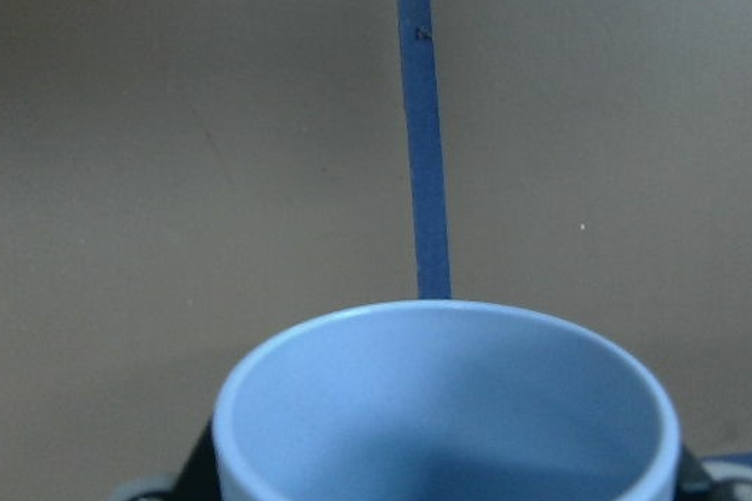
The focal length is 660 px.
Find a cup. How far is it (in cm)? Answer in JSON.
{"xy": [408, 408], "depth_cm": 13.9}
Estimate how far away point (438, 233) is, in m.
0.199
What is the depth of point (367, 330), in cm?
14.0
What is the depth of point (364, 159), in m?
0.197
